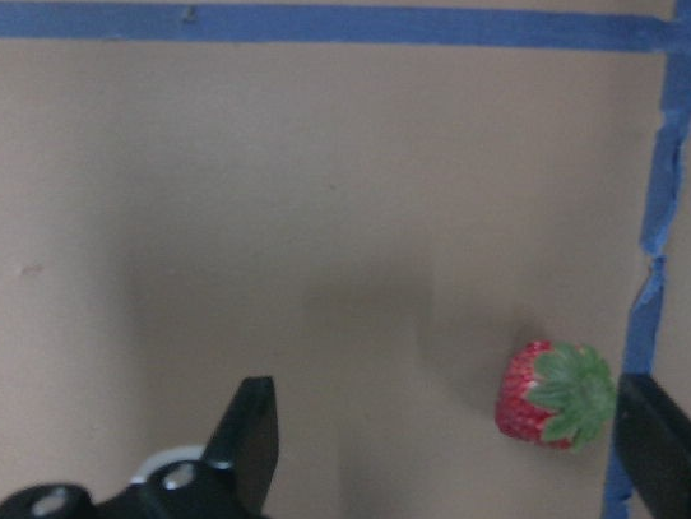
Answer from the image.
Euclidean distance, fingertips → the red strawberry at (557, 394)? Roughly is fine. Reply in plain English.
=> Measured from the fingertips, the red strawberry at (557, 394) is 3 centimeters away.
